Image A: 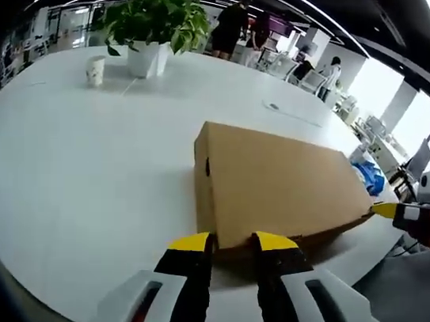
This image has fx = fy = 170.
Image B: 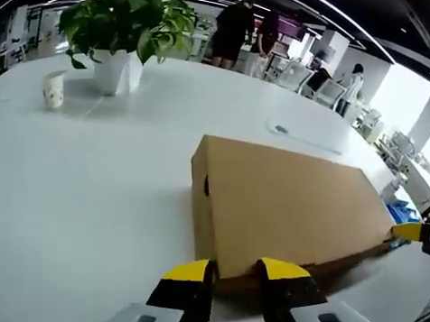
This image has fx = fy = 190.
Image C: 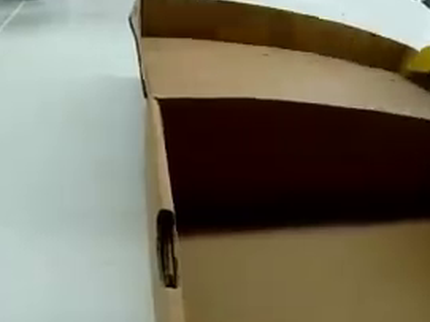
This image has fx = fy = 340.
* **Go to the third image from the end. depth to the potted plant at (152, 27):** 31.8cm
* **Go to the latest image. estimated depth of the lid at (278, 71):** 22.3cm
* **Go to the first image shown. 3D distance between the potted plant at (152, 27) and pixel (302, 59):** 408.1cm
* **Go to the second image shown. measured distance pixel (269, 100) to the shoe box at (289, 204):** 64.3cm
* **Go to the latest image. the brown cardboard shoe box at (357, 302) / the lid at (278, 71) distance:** 15.9cm
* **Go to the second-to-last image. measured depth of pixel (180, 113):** 43.2cm
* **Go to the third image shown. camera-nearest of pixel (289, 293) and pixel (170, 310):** pixel (170, 310)
